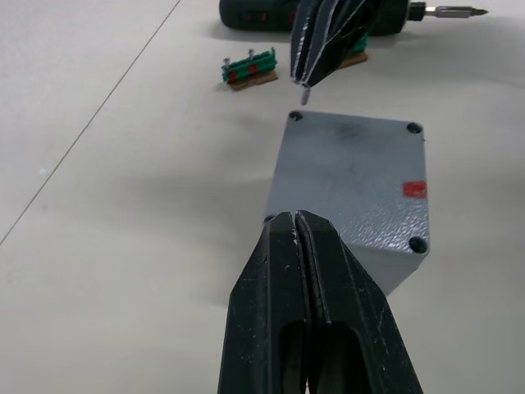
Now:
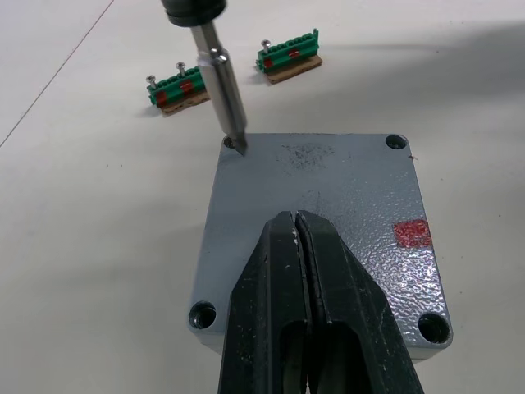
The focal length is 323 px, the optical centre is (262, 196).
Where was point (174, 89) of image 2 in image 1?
[243, 70]
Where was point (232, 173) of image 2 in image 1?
[290, 136]
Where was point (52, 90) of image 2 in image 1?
[144, 63]
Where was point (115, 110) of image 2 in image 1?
[193, 84]
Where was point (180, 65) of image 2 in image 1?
[250, 51]
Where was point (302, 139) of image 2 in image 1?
[342, 118]
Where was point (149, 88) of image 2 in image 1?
[223, 67]
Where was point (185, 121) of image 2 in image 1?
[250, 97]
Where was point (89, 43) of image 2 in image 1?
[174, 26]
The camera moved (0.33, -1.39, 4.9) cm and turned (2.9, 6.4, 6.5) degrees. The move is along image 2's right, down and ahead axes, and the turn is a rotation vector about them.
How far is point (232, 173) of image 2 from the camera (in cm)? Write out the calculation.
Same point in image 1: (290, 136)
Lens distortion: small
Without the rotation = (290, 136) rotated by (-2.9, -6.4, -6.5) degrees = (248, 152)
Parallax in y = 152 - 173 = -21 px
Pixels from centre = 152 - 196 = -44 px
Depth = (focal length × move down - pixels from centre × move ahead) / parallax = (323 × (-1.39) - (-44) × 4.9) / (-21) = (-448.97 - (-215.6)) / (-21) = -233.37 / (-21) = 11.1 cm
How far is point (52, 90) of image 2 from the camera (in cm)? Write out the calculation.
Same point in image 1: (144, 63)
Lens distortion: small
Without the rotation = (144, 63) rotated by (-2.9, -6.4, -6.5) degrees = (90, 92)
Parallax in x = 90 - 52 = 38 px
Pixels from centre = 90 - 262 = -172 px
Depth = (focal length × move right - pixels from centre × move ahead) / parallax = (323 × 0.33 - (-172) × 4.9) / 38 = (106.59 - (-842.8)) / 38 = 949.39 / 38 = 25.0 cm
